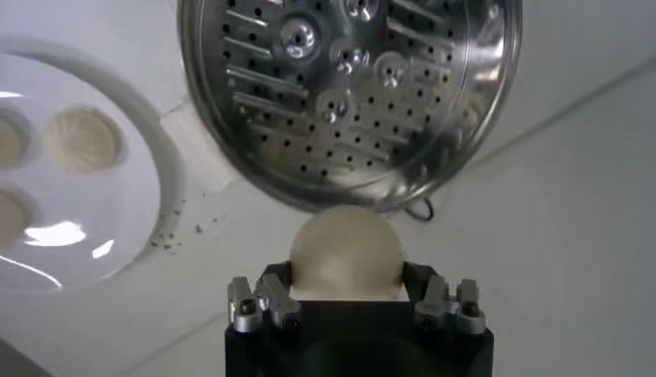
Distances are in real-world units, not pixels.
Give me the direct distance from the spot at pixel (160, 250) to the spot at pixel (180, 274). Tell me briefly.
Looks like 5.2 centimeters.

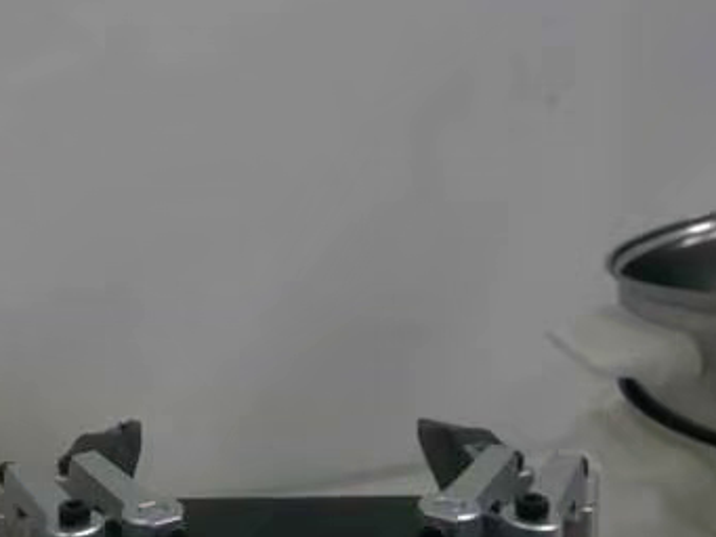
Give me the direct distance from the spot at pixel (164, 95) to the spot at pixel (492, 17). Tell me briefly.
Looks like 31.2 centimeters.

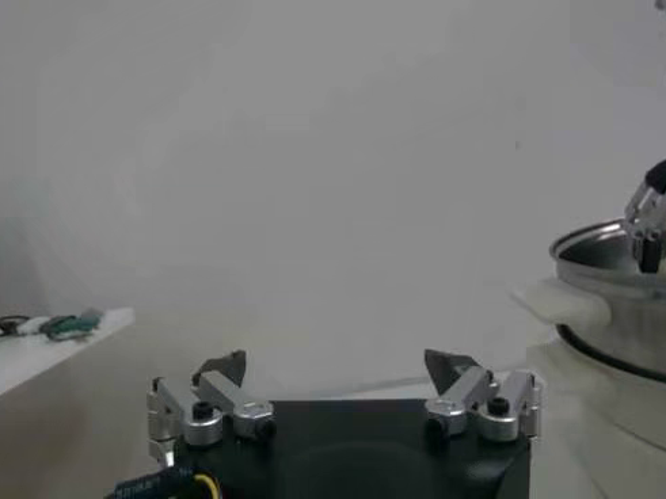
Give me the direct distance from the spot at pixel (250, 313) to the spot at pixel (21, 271). Tell me briefly.
Looks like 42.4 centimeters.

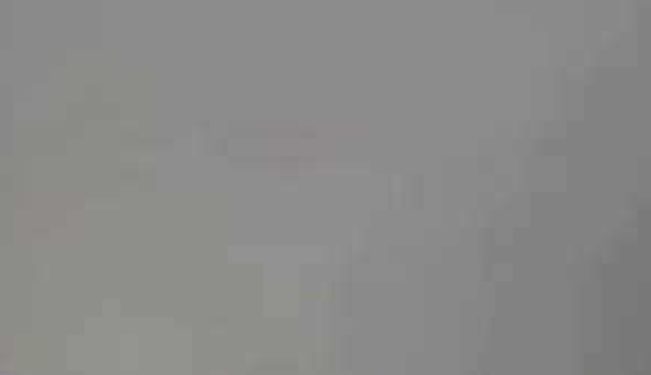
Give me the direct distance from the spot at pixel (545, 141) to the spot at pixel (603, 268). Tell me briefly.
Looks like 10.0 centimeters.

